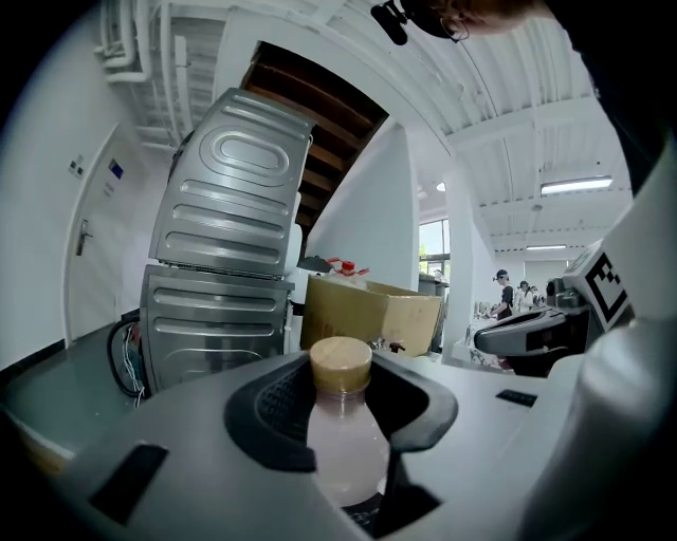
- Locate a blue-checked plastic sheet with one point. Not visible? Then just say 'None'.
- None
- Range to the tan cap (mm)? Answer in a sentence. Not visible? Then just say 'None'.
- The tan cap sits about 73 millimeters away.
